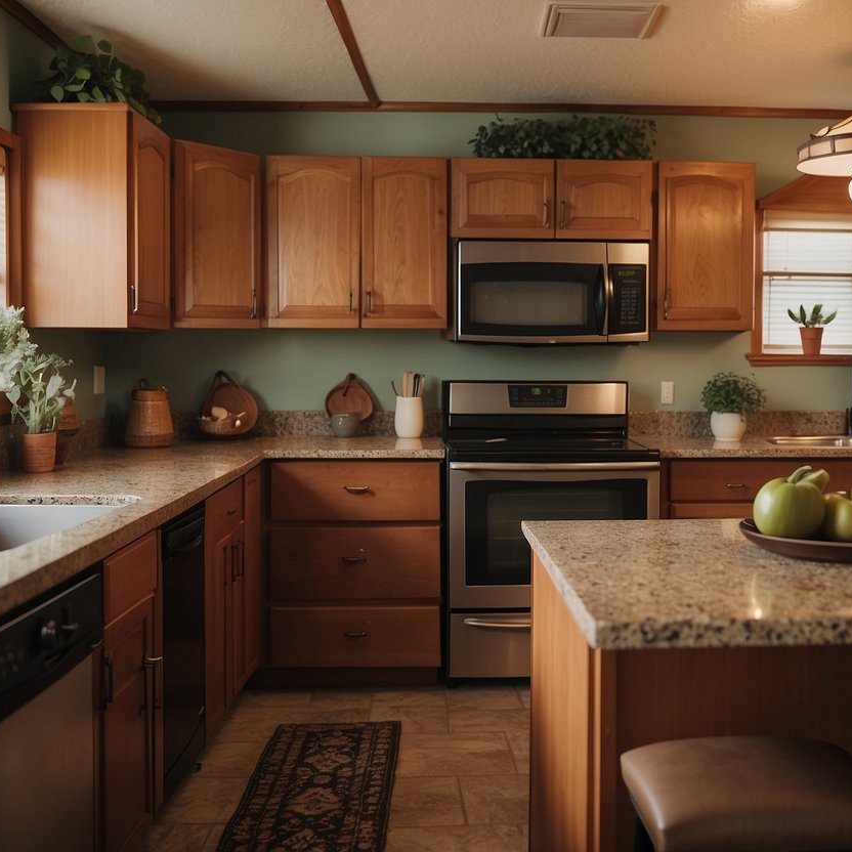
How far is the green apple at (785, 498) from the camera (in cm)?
149.9
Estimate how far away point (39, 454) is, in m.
2.75
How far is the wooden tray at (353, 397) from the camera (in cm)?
389.5
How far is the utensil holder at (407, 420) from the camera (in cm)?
370.1
